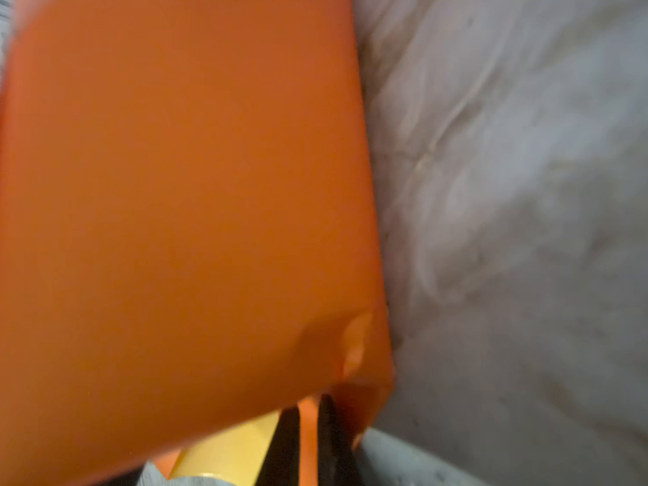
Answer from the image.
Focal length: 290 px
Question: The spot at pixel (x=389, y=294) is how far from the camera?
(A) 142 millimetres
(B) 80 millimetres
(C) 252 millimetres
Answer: (B)

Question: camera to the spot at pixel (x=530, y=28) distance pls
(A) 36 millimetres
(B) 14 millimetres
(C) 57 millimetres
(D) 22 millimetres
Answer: (C)

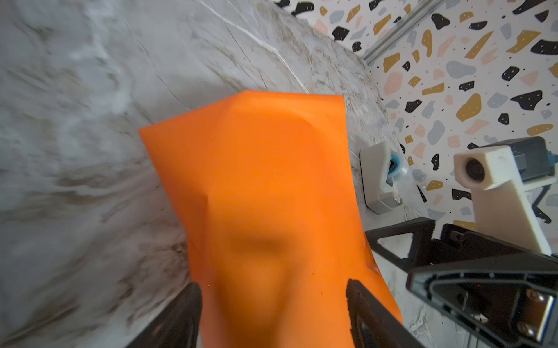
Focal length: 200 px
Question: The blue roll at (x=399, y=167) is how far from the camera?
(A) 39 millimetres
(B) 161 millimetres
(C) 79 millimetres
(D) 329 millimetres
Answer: (D)

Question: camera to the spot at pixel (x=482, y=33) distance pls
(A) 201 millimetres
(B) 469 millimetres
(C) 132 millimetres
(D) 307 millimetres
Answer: (B)

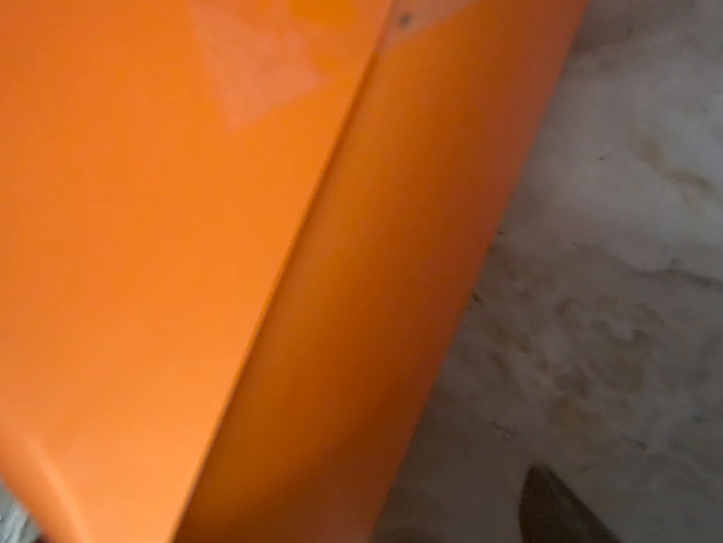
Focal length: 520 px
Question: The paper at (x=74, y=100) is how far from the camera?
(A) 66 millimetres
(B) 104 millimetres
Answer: (A)

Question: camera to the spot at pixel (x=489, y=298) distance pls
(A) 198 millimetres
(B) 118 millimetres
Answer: (B)

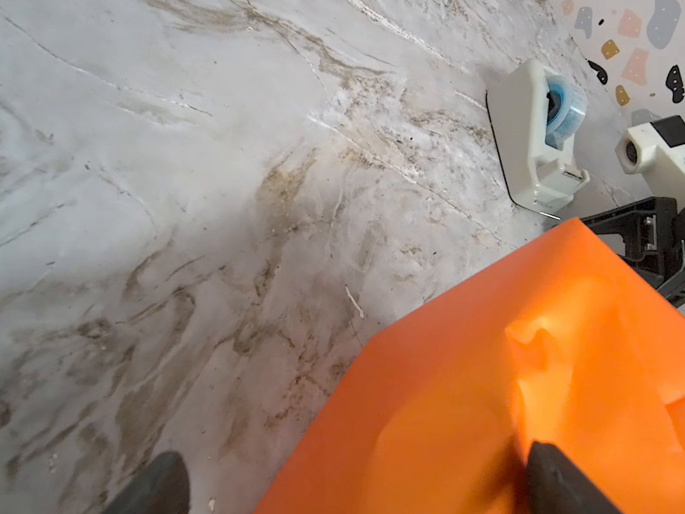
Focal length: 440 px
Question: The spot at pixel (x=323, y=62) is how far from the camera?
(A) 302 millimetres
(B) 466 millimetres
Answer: (A)

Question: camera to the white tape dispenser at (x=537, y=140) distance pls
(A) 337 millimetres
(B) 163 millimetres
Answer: (A)

